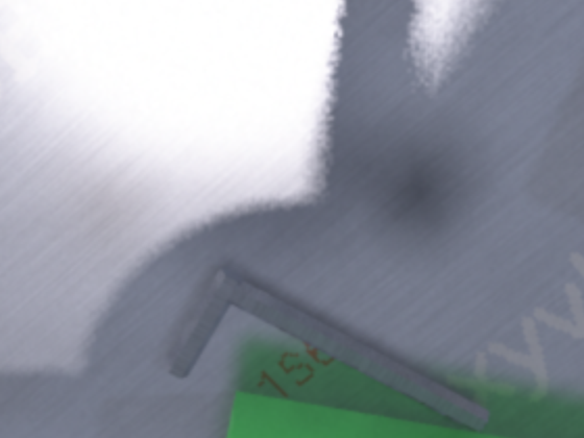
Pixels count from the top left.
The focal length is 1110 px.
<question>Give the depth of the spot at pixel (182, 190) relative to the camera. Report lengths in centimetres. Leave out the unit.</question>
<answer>21.4</answer>
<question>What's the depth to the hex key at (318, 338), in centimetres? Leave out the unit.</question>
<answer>21.8</answer>
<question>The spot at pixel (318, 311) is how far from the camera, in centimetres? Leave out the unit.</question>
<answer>22.1</answer>
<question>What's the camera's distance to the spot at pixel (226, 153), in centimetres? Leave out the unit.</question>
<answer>21.1</answer>
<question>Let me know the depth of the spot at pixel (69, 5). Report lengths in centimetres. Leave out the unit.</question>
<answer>20.3</answer>
